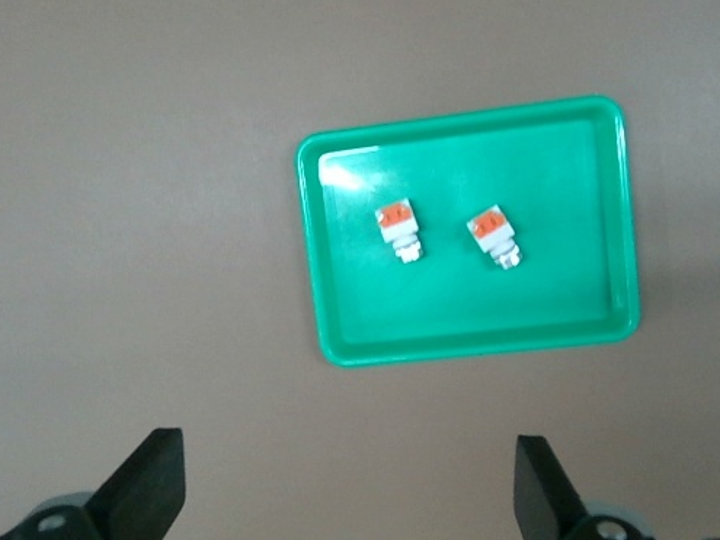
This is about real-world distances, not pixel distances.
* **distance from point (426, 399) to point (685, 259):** 317 mm
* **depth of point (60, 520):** 109 mm
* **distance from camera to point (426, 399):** 634 mm
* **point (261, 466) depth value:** 669 mm
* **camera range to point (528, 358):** 614 mm
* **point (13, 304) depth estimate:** 678 mm
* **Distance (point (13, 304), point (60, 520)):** 668 mm
